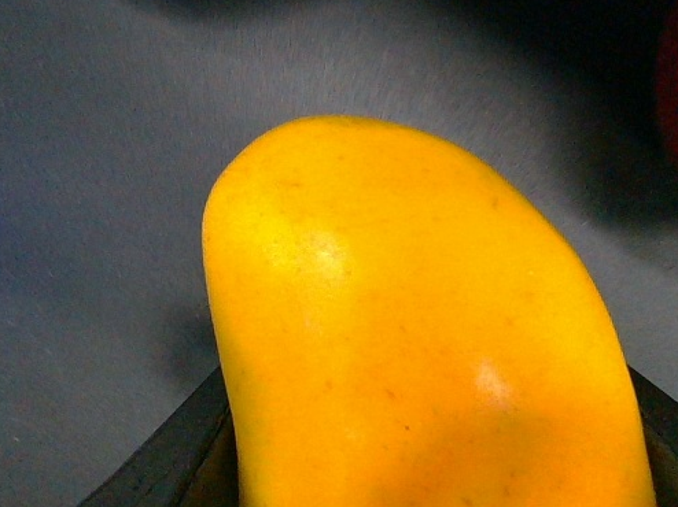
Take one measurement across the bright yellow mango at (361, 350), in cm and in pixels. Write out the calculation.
Real size ~ 5.6 cm
Endpoints: (223, 369), (609, 318)
Size in the image = sqrt((609 - 223)**2 + (369 - 318)**2) = 389 px
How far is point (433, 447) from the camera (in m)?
0.07
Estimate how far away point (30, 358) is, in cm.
13.9
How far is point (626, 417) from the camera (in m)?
0.07
